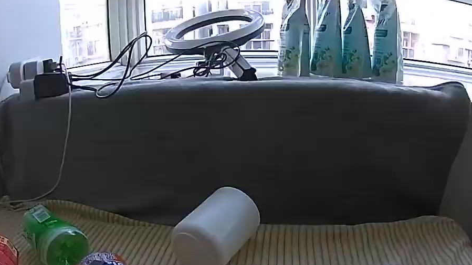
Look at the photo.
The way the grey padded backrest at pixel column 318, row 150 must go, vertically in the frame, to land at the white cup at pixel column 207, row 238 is down.
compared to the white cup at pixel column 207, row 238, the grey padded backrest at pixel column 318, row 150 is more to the right in this shot.
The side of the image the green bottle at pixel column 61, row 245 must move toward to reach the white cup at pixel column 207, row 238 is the right.
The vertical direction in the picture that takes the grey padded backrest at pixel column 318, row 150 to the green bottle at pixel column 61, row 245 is down.
